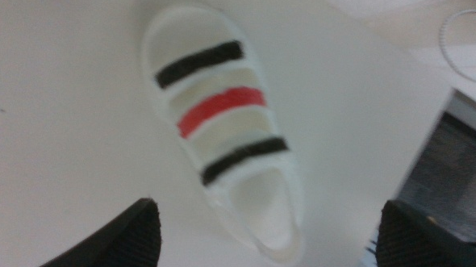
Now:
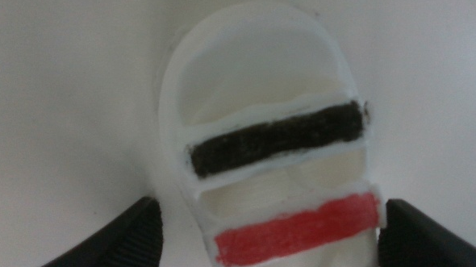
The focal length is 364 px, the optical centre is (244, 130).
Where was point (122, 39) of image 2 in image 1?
[117, 49]
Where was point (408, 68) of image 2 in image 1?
[290, 50]
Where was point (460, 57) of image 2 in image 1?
[321, 40]
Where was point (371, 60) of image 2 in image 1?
[265, 48]
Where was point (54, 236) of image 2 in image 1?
[84, 176]
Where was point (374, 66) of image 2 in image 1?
[268, 51]
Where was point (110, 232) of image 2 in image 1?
on the gripper
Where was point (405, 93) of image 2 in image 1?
[292, 66]
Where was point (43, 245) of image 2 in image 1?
[77, 183]
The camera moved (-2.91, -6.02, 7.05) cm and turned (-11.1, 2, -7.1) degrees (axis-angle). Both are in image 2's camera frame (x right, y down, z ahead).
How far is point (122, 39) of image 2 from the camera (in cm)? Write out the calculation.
In image 1: (117, 49)
Lens distortion: small
Corrected for the turn = (117, 49) rotated by (11.1, -2, 7.1) degrees = (110, -49)
Shift in y = -49 - 39 = -88 px
Pixels from centre = -49 - 130 = -179 px
Depth = (focal length * move down - pixels from centre * move ahead) / shift = (364 * (-6.02) - (-179) * 7.05) / (-88) = (-2191.28 - (-1261.95)) / (-88) = -929.33 / (-88) = 10.6 cm
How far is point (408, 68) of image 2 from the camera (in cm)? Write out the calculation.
In image 1: (290, 50)
Lens distortion: small
Corrected for the turn = (290, 50) rotated by (11.1, -2, 7.1) degrees = (294, -21)
Shift in x = 294 - 408 = -114 px
Pixels from centre = 294 - 244 = 50 px
Depth = (focal length * move right - pixels from centre * move ahead) / shift = (364 * (-2.91) - 50 * 7.05) / (-114) = (-1059.24 - 352.5) / (-114) = -1411.74 / (-114) = 12.4 cm
